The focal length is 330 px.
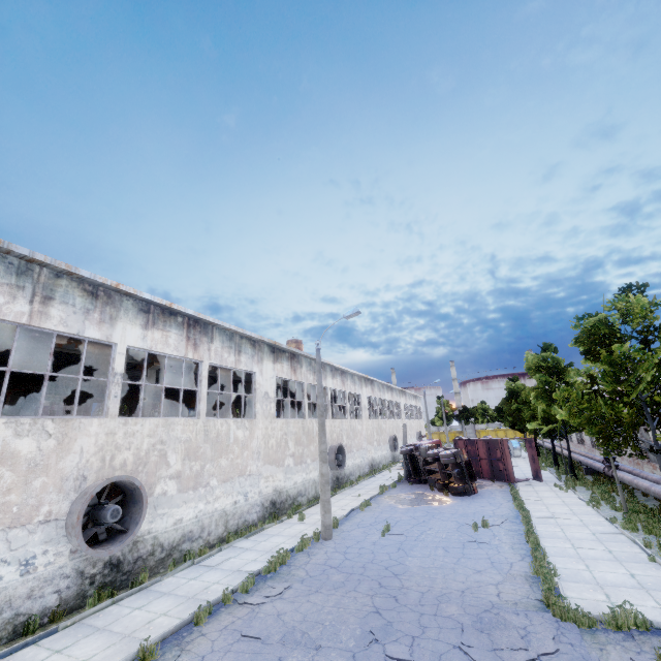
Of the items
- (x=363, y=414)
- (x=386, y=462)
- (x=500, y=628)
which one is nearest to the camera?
(x=500, y=628)

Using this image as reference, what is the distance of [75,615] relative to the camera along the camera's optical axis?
9.31 m

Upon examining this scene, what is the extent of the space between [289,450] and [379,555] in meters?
9.67

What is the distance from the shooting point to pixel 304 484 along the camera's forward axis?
856 inches

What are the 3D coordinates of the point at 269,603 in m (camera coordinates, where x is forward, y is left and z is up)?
(9.28, 1.73, -7.67)

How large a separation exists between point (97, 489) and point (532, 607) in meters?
12.4

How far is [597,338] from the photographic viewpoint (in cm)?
1228

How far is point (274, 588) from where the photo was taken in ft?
33.3

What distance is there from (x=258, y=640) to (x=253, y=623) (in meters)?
0.62

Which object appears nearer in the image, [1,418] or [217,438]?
[1,418]

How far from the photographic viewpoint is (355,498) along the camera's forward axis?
2258 cm

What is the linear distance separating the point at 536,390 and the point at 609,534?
514 inches

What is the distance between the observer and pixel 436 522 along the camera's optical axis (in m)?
16.0

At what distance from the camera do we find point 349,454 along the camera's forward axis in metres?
29.4

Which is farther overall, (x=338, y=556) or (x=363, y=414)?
(x=363, y=414)

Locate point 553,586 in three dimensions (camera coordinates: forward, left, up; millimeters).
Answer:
(9055, -6098, -7003)

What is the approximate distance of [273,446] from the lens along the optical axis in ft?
63.6

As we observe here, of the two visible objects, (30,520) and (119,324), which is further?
(119,324)

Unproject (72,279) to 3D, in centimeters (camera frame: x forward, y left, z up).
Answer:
(1096, 855, 170)

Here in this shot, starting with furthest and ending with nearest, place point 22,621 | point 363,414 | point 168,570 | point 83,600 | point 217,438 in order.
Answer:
1. point 363,414
2. point 217,438
3. point 168,570
4. point 83,600
5. point 22,621

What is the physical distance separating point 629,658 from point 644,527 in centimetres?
1021

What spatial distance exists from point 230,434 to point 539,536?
46.0 ft

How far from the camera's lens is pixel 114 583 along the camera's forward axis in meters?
10.5
